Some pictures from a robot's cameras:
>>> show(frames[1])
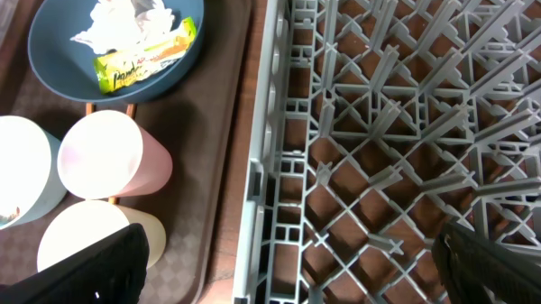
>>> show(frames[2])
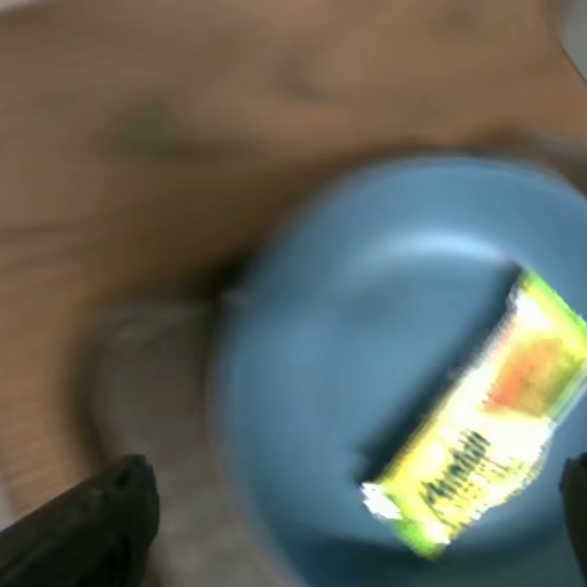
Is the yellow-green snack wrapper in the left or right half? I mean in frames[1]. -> left
